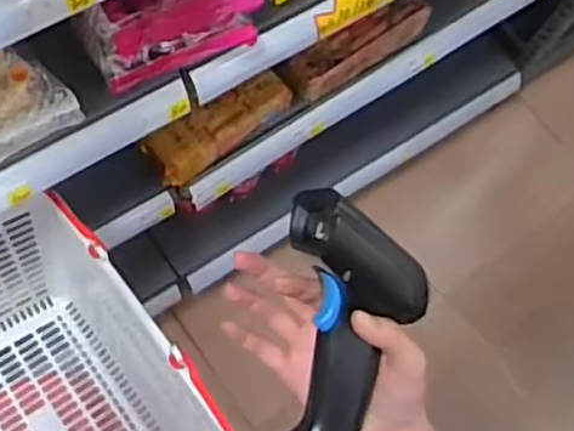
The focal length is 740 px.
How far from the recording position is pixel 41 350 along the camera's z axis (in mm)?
991

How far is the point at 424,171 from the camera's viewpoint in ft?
5.952

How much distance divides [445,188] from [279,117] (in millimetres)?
790

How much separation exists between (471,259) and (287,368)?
4.492ft

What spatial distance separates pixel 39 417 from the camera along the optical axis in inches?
37.22

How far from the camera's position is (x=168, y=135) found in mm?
1038

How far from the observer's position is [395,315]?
0.445 metres

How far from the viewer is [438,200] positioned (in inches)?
71.12

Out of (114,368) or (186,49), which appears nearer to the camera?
(186,49)

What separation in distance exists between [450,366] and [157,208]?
3.377ft

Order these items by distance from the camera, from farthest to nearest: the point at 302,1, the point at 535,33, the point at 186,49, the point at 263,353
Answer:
the point at 535,33
the point at 302,1
the point at 186,49
the point at 263,353

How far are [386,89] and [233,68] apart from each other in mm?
426

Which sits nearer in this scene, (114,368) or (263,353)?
(263,353)

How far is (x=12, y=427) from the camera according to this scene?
3.061ft

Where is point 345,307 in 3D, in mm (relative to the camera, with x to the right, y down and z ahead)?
(33, 55, 446)

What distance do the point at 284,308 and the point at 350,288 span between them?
81 mm

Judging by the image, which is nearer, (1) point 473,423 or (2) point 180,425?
(2) point 180,425

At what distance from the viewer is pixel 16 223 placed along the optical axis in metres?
0.905

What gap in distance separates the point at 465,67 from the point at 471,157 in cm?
24.9

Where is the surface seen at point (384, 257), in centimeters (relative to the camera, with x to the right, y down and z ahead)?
(5.5, 2.5, 43.9)

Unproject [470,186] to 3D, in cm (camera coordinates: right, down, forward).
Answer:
(42.3, -6.7, 181.8)

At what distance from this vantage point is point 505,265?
179.4cm

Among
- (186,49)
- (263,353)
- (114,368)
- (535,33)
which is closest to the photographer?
(263,353)
